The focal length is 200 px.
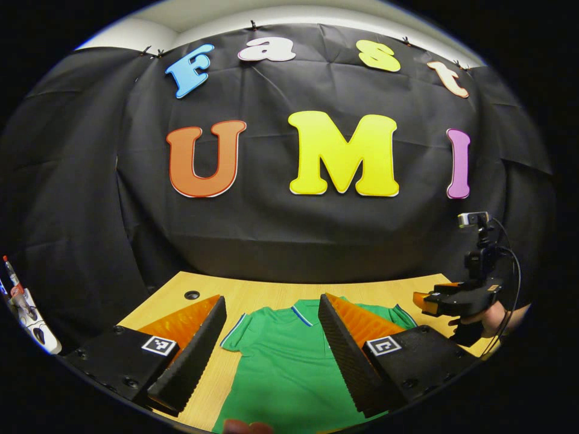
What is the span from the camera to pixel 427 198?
1.666 feet

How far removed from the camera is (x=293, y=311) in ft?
1.538

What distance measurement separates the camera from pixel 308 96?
0.498 meters

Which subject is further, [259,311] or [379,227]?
[379,227]

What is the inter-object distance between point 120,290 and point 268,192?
761mm

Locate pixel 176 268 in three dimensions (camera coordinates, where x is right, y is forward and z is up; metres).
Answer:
(-0.457, 0.660, -0.238)

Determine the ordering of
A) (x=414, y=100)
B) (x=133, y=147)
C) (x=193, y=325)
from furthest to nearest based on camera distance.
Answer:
(x=133, y=147) → (x=414, y=100) → (x=193, y=325)

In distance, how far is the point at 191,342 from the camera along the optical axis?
0.070m

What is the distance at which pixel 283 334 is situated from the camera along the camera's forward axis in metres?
0.375

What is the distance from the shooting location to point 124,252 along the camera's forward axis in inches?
21.75

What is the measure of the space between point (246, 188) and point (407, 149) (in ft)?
1.726

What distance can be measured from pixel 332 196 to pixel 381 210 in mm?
159

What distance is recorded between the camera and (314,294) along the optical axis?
1.817 ft

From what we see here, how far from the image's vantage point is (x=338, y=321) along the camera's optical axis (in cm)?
10.1

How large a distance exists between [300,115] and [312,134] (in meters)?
0.082

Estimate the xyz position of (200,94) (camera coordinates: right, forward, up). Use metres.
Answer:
(-0.324, 0.529, 0.529)

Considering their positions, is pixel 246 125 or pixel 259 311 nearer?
pixel 259 311
